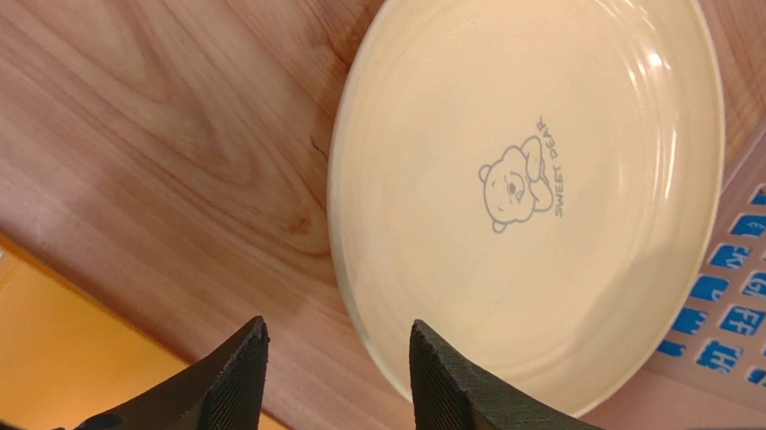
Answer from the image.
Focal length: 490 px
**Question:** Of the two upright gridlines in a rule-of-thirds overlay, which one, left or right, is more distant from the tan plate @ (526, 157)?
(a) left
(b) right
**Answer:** a

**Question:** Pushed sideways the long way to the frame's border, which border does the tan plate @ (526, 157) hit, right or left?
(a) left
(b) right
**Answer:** a

